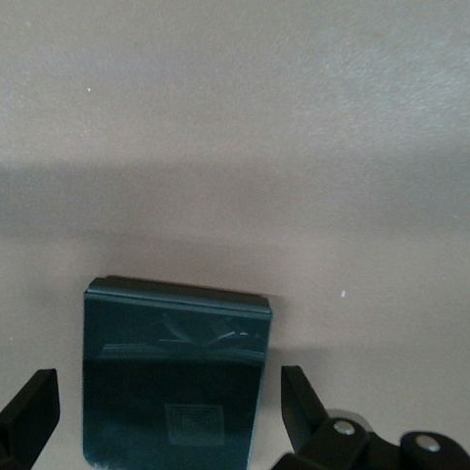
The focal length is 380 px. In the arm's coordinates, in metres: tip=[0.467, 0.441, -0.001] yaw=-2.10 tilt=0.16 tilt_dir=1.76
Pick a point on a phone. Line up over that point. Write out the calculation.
Phone: at (173, 377)
Spot straight below the gripper: (170, 374)
Gap right in the picture ~ 0.005 m
Gap up in the picture ~ 0.011 m
Picture right, in the arm's axes = (cos(yaw), sin(yaw)) = (cos(-2.10), sin(-2.10)) = (-0.505, -0.863)
Picture up, in the arm's axes = (-sin(yaw), cos(yaw)) = (0.863, -0.505)
Move = gap right * picture right + gap up * picture up = 0.005 * (-0.505, -0.863) + 0.011 * (0.863, -0.505) = (0.007, -0.010) m
Target = tip + move = (0.467, 0.441) + (0.007, -0.010) = (0.474, 0.431) m
Distance to move = sqrt(0.007**2 + (-0.010)**2) = 0.012 m
Lined up before moving (within 0.02 m)? 0.012 < 0.02, so yes
